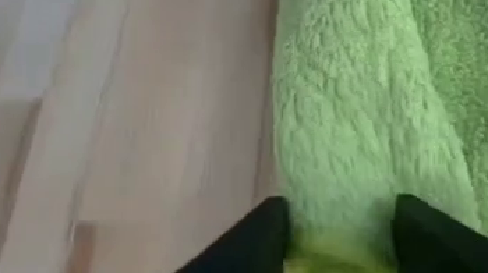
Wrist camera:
> Is the robot's tool lined up with the lime green microfiber towel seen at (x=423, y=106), allowing 2 centimeters of error?
a) Yes
b) No
b) No
